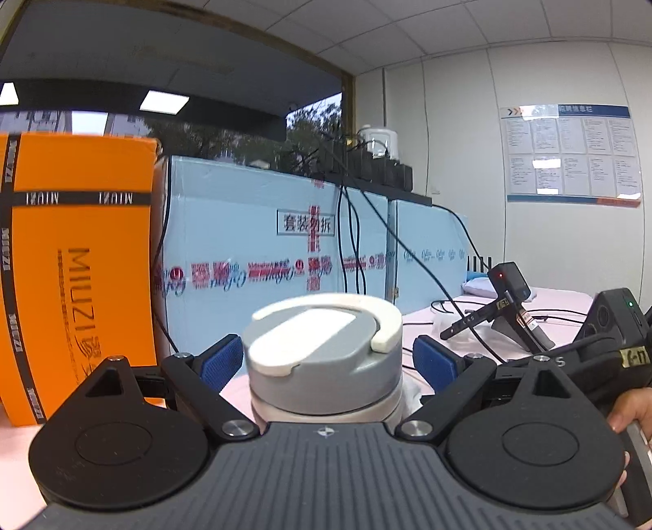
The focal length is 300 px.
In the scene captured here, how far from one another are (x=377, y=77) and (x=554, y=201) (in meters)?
2.178

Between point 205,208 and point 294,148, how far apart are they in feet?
11.992

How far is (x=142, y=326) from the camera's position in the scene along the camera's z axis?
11.20 inches

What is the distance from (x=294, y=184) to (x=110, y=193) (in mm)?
284

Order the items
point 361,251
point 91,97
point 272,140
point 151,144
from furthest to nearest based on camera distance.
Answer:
point 272,140 → point 91,97 → point 361,251 → point 151,144

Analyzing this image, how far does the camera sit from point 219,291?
0.377 meters

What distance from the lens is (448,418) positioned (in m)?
0.060

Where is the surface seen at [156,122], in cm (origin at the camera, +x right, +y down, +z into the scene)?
(-202.5, -171.0, 292.5)

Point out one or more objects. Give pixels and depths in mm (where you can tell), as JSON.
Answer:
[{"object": "orange box", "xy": [77, 261], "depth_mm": 222}, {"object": "container", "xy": [323, 359]}]

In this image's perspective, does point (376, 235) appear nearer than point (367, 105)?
Yes

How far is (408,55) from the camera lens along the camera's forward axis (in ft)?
7.956

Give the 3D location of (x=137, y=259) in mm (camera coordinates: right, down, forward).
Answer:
(-196, -7, 274)

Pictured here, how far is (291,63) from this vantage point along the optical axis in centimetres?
260.5

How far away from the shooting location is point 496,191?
85.41 inches

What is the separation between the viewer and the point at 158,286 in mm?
319

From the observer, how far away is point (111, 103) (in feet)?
7.959

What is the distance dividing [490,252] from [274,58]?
269.1 cm

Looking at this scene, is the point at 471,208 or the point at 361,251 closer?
the point at 361,251
